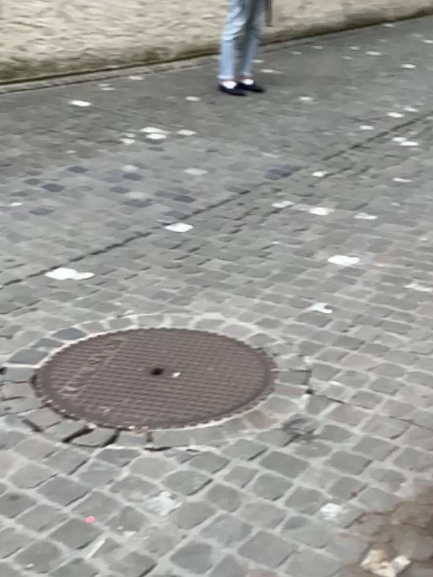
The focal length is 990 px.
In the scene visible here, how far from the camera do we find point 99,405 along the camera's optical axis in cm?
281

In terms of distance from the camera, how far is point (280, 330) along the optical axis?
3.34 metres

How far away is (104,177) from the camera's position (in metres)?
5.01

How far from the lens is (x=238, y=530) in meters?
2.27

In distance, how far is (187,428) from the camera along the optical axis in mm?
2711

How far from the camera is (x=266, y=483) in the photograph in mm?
2459

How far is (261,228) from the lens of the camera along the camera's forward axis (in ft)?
14.4

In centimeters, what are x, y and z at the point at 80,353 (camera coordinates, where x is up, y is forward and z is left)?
(-21, 311, 43)

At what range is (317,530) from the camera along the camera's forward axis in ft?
7.47

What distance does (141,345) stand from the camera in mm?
3197
